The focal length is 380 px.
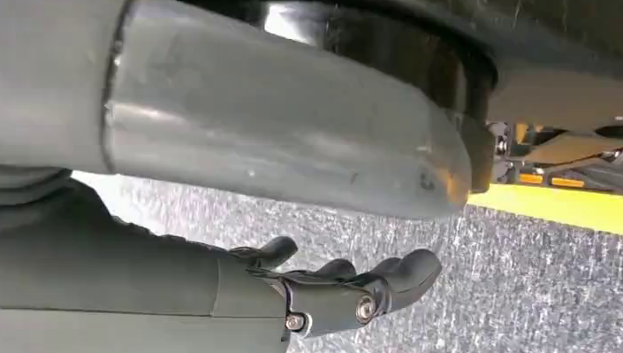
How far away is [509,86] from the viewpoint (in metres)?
0.10

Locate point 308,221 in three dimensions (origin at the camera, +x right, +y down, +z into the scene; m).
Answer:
(-0.002, 0.057, 0.485)

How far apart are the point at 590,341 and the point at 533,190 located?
0.423 ft

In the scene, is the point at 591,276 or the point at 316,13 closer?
the point at 316,13

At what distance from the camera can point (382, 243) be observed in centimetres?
41.9

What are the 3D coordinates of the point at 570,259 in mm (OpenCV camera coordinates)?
(217, 70, 305)

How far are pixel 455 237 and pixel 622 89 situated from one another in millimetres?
292

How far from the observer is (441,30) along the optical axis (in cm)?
7.9

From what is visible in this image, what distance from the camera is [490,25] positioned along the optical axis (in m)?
0.08

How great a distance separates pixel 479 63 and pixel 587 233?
0.29 meters

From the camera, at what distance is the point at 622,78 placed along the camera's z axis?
0.09 m

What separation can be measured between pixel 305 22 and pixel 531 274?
33.4 centimetres

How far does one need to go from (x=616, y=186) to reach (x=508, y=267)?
0.359 ft

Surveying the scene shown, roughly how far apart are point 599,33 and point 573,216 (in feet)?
0.92

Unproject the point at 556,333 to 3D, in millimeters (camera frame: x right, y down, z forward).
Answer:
(203, 130, 303)

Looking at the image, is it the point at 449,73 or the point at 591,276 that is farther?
the point at 591,276

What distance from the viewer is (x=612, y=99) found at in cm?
10.8

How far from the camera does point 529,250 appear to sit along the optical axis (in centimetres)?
32.6

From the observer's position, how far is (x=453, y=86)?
83mm

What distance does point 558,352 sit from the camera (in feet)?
0.98

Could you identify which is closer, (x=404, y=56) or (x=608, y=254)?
(x=404, y=56)
